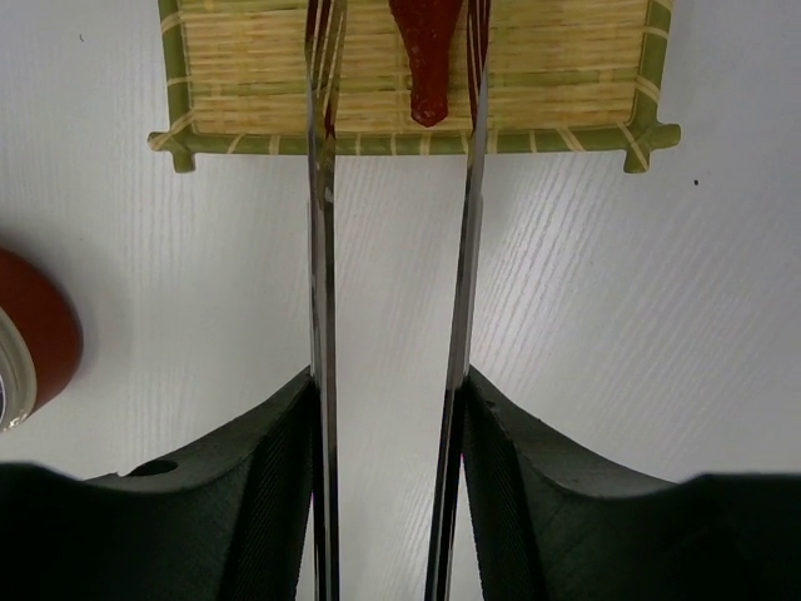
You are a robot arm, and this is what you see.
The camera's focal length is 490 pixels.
For the fingertips to be even with the red food at (427, 21), the arm must advance 12.5 cm.
Laterally, the red food at (427, 21) lies away from the gripper tips by 1.5 cm to the right.
